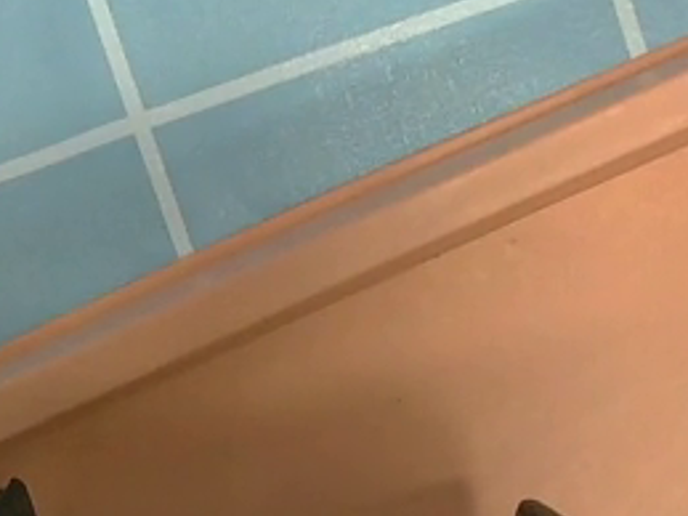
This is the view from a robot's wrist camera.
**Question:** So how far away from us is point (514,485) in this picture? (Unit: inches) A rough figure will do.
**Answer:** Its depth is about 7 in.

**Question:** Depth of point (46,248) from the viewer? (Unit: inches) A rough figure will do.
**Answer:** 7 in or so.

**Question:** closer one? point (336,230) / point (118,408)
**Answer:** point (336,230)

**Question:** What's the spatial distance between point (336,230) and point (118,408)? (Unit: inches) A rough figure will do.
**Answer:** About 2 in apart.

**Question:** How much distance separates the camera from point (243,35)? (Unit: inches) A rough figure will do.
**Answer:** 7 in from the camera.

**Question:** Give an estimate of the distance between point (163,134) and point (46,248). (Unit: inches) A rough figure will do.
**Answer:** Roughly 1 in in a straight line.

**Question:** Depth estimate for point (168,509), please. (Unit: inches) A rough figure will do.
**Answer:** Close to 7 in.

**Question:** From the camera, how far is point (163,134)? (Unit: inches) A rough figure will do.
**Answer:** 7 in.

